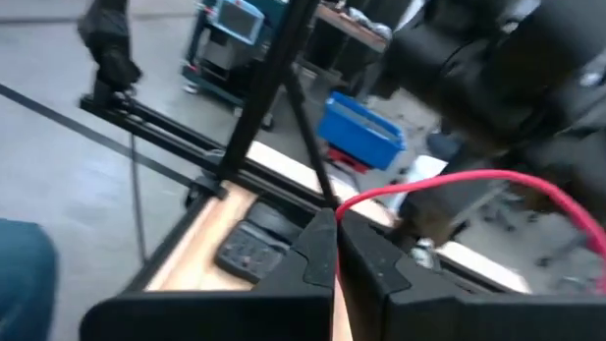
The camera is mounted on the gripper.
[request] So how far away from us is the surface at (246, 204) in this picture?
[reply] Close to 548 mm.
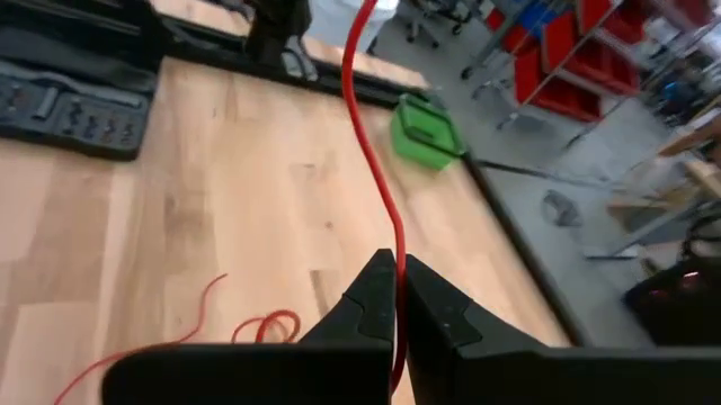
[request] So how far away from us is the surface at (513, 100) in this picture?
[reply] Close to 2966 mm.
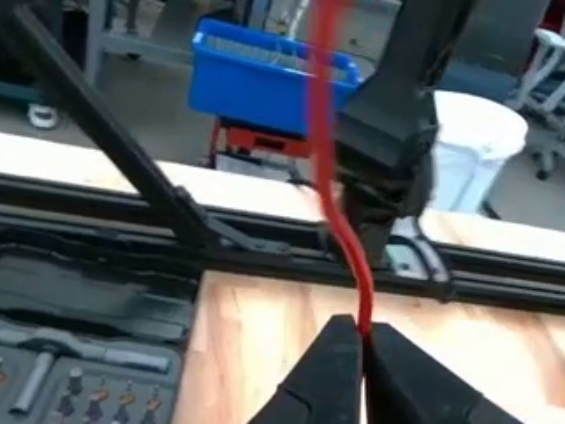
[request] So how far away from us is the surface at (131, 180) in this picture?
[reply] Close to 432 mm.
